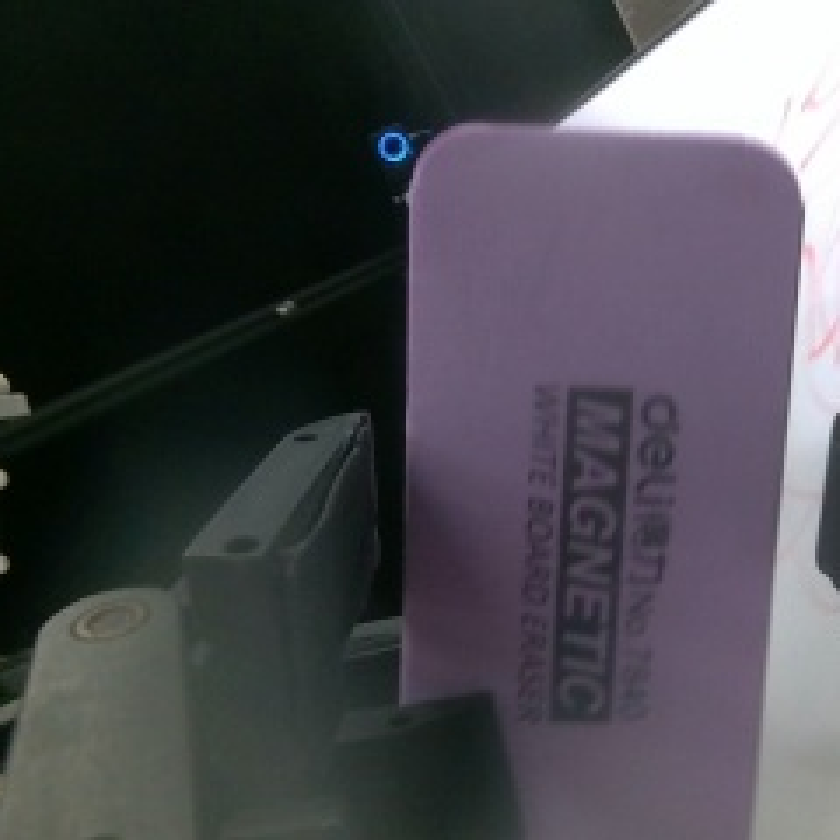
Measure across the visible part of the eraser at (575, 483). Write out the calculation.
Physical size ≈ 4.4 cm
Edge pixels: (406, 481), (777, 486)
Size in pixels = √((777 − 406)² + (486 − 481)²) = 371 px
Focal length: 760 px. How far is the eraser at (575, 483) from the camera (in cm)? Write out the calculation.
Distance from the camera = focal length × physical size ÷ size in pixels = 760 × 4.4 ÷ 371 = 9.0 cm
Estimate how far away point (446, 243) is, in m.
0.090
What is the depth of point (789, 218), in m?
0.090
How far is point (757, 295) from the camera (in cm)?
9.1
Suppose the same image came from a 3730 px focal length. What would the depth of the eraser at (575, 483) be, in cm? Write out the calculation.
Distance from the camera = focal length × physical size ÷ size in pixels = 3730 × 4.4 ÷ 371 = 44.2 cm
